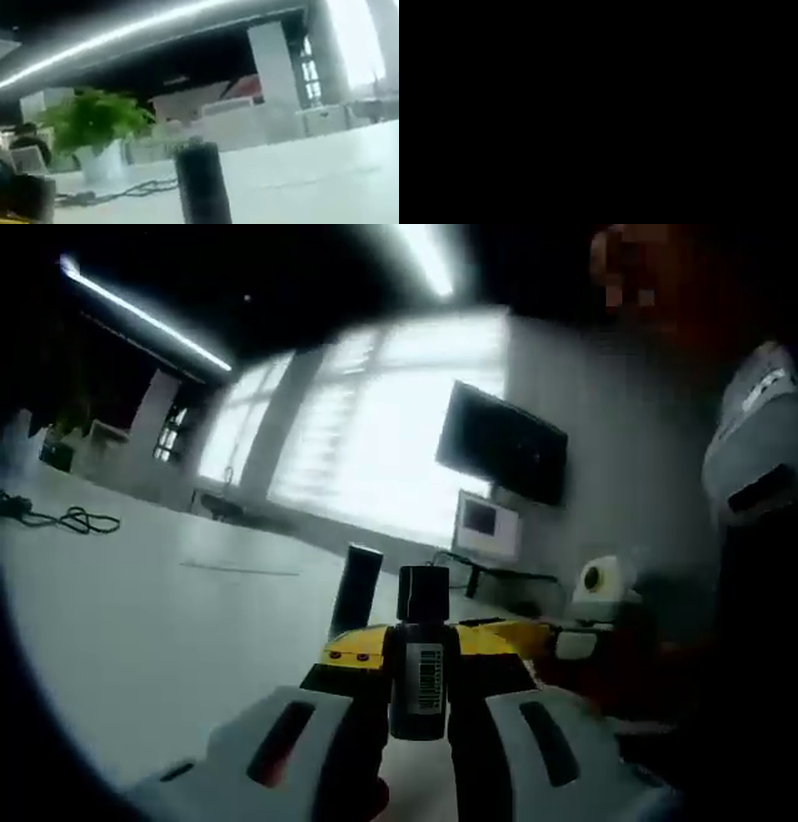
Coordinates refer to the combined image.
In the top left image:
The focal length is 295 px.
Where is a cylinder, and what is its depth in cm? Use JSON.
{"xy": [202, 199], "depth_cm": 20.0}
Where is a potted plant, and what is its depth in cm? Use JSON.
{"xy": [96, 123], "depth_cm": 87.4}
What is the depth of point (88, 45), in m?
3.987
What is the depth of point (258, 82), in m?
4.967
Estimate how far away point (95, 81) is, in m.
5.096
